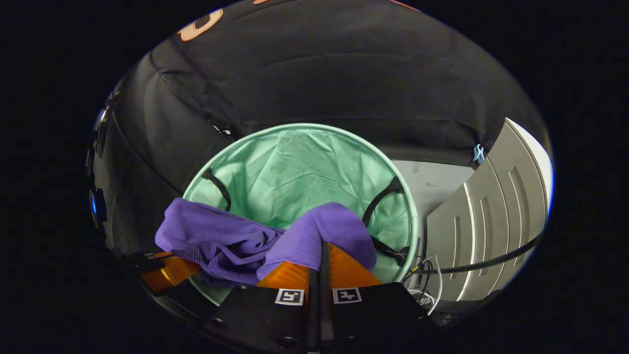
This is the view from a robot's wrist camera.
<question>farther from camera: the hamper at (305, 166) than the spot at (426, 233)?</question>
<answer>no</answer>
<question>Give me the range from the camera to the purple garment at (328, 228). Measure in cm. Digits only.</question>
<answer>14</answer>
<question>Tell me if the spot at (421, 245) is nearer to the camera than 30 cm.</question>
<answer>no</answer>
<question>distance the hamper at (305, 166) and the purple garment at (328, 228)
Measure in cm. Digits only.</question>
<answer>25</answer>
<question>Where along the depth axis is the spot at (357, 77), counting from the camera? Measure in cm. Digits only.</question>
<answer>48</answer>
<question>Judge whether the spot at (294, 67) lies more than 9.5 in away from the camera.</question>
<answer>yes</answer>
